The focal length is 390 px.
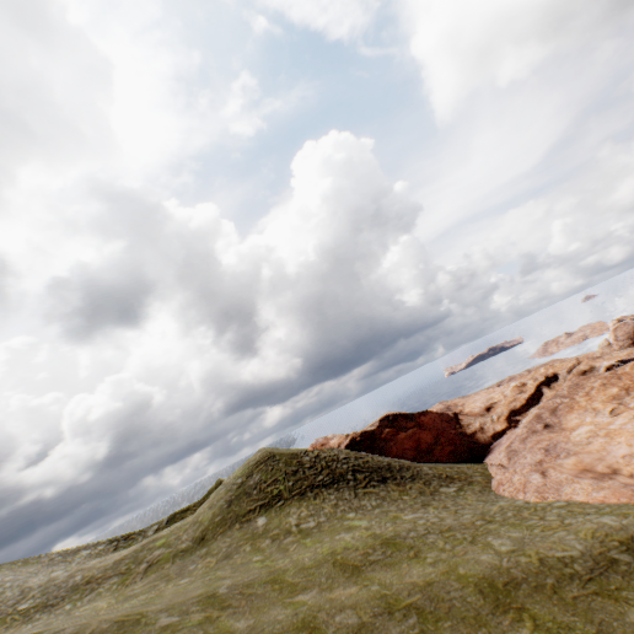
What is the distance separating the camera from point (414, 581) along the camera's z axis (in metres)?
16.0

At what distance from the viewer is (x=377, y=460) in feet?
130

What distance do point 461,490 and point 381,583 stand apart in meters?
18.3

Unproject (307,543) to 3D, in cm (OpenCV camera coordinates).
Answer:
(-57, 1434, 2505)

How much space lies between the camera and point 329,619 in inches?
565

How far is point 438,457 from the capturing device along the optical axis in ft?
165

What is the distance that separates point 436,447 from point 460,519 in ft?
91.6

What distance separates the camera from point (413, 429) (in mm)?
52402

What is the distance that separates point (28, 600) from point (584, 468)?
41.3 meters

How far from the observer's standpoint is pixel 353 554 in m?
20.6

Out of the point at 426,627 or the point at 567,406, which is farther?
the point at 567,406

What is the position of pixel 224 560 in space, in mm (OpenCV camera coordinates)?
(-6227, 16476, 26817)

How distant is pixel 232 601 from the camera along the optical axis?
17376 mm

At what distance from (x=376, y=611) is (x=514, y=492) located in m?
18.5

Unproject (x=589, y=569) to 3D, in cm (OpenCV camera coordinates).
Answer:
(1015, 945, 1477)

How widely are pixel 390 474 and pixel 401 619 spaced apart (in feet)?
74.1

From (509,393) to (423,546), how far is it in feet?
175

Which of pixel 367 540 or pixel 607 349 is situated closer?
pixel 367 540

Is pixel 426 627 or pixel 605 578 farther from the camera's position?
pixel 605 578

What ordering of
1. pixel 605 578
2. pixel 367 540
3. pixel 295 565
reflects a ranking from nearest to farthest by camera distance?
pixel 605 578 → pixel 295 565 → pixel 367 540

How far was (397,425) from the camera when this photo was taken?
171 ft

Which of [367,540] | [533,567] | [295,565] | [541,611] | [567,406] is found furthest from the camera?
[567,406]

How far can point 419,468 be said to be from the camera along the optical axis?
123ft
